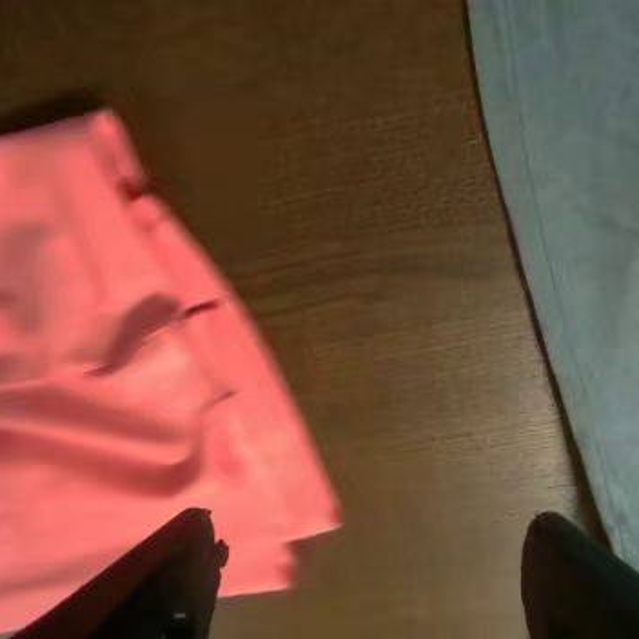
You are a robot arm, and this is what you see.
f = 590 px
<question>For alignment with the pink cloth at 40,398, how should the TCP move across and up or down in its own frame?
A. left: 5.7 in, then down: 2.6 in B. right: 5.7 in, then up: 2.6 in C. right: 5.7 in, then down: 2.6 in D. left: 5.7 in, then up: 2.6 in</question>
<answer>A</answer>
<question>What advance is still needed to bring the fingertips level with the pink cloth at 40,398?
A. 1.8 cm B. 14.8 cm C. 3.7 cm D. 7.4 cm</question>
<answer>B</answer>
